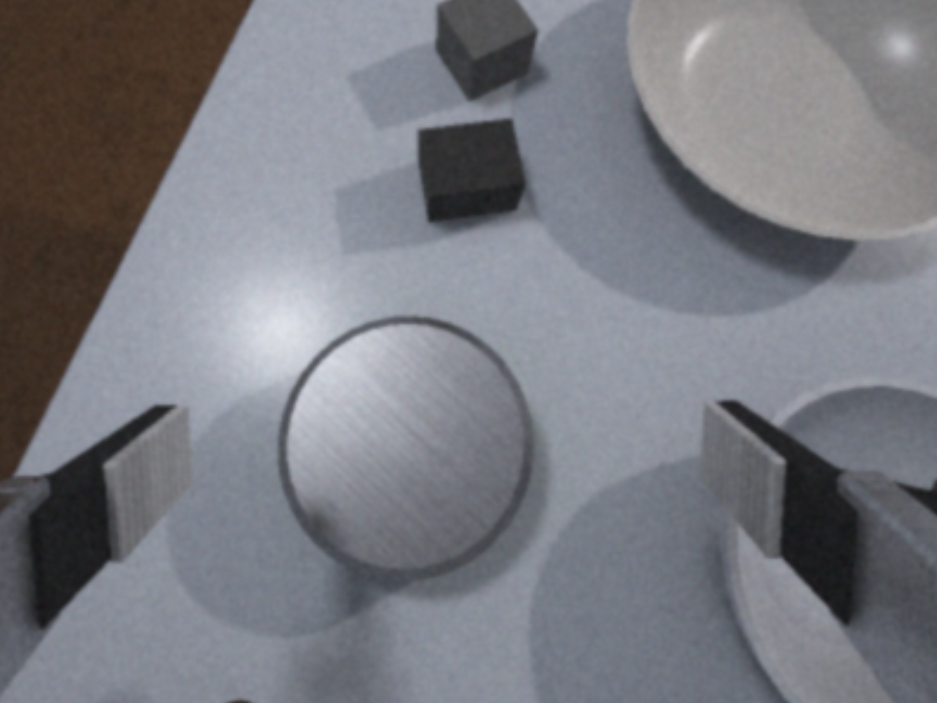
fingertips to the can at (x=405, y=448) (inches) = 3.0
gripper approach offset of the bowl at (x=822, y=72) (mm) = 177
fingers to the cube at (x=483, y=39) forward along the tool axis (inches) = 5.6
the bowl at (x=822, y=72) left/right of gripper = right
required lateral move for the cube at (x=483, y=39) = right
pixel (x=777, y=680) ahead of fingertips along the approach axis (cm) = 3.8
